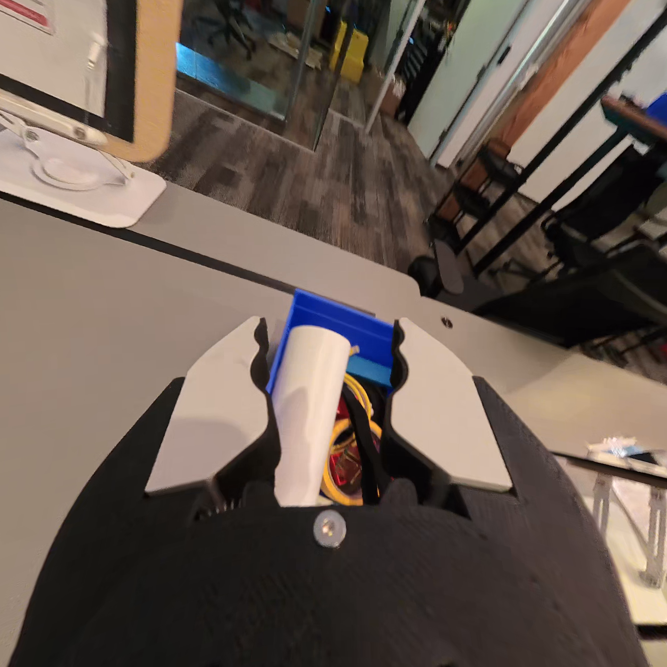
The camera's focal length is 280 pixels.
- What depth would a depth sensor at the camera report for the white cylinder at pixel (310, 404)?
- 27.4 cm
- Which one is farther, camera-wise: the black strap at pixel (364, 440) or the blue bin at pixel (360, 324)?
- the blue bin
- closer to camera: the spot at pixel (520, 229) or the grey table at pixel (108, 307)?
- the grey table at pixel (108, 307)
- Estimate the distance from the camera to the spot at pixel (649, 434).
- 76.1 cm
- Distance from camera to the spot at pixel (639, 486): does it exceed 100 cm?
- no
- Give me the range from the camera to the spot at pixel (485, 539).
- 4.9 cm
